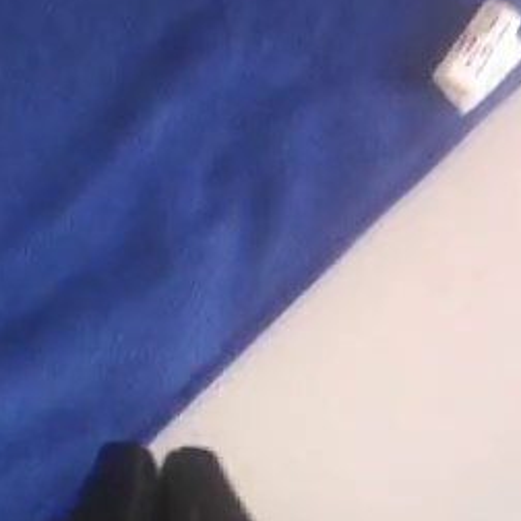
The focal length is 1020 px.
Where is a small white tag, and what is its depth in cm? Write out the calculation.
Location: (491, 48)
Endpoints: (451, 99), (518, 10)
Size in pixels = √((518 - 451)² + (99 - 10)²) = 111 px
Physical size ≈ 3.1 cm
Depth = focal length × physical size / size in pixels = 1020 × 3.1 / 111 = 28.5 cm
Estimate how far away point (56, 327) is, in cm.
27.9
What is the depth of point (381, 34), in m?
0.282
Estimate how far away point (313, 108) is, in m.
0.281
